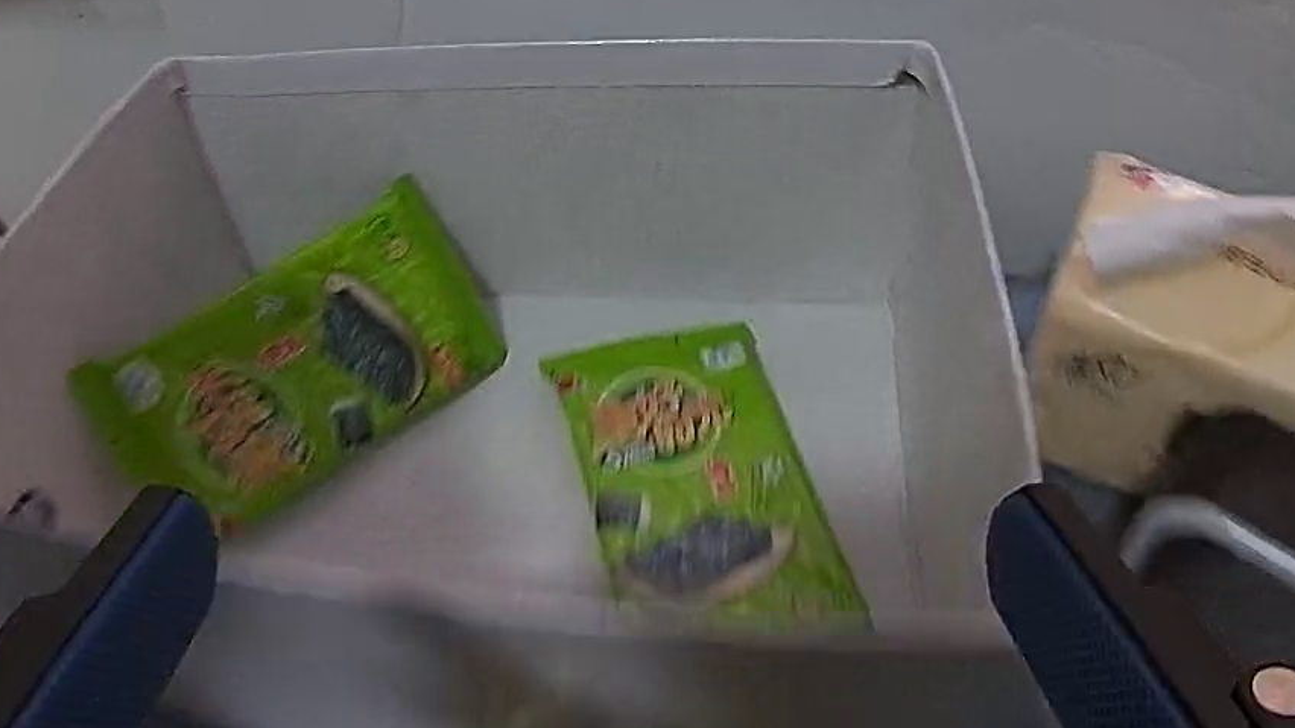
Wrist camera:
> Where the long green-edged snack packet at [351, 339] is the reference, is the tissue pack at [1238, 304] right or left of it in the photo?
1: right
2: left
1
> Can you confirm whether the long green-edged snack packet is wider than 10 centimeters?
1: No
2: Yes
1
